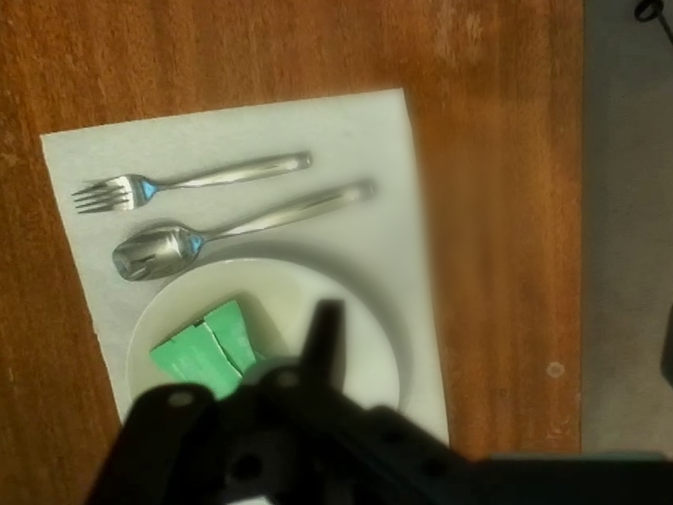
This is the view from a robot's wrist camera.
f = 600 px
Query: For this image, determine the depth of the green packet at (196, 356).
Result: about 0.485 m
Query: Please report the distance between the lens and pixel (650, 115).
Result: about 1.114 m
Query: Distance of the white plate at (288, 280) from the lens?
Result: about 0.474 m
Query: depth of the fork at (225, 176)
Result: about 0.464 m
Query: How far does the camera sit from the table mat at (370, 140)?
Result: about 0.449 m
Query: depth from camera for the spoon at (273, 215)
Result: about 0.468 m
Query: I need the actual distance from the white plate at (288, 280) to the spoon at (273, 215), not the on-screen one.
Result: about 0.052 m
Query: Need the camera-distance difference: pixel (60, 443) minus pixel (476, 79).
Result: about 0.127 m
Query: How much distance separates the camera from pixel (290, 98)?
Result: about 0.449 m
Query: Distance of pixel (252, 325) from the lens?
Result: about 0.492 m
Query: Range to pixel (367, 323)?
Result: about 0.472 m
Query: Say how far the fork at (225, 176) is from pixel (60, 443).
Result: about 0.297 m
